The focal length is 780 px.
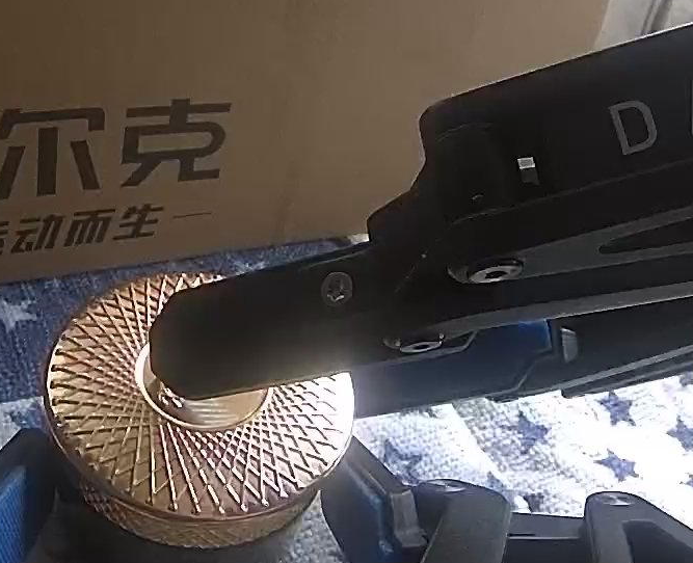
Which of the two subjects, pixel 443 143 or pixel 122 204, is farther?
pixel 122 204

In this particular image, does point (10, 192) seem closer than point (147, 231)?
Yes

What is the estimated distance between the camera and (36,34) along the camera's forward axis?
0.169 metres

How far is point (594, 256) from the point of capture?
0.279ft

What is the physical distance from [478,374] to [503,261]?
2.92 inches

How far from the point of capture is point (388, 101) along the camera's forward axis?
0.239 meters

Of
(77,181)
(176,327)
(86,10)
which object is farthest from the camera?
(77,181)

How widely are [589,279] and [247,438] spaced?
0.054 m

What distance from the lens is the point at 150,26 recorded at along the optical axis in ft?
0.600

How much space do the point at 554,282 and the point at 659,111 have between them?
0.026m

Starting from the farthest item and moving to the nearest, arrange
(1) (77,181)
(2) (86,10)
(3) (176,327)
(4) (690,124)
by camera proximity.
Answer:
(1) (77,181) > (2) (86,10) > (3) (176,327) > (4) (690,124)

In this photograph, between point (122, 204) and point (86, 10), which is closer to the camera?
point (86, 10)

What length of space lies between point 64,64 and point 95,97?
0.042 ft

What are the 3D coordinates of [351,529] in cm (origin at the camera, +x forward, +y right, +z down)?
(11.3, 0.2, 3.7)

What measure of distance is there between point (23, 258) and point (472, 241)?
0.528ft

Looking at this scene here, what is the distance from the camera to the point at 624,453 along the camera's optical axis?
8.40 inches

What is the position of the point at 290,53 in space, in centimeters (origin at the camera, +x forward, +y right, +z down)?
(21.0, -1.4, -6.3)

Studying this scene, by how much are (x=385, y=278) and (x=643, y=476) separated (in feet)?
0.489

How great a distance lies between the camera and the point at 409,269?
93 mm

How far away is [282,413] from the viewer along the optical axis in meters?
0.118

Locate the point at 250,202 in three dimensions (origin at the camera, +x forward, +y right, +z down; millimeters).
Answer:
(237, -29, -24)

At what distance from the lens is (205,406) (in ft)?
0.374

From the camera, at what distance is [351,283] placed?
0.099m
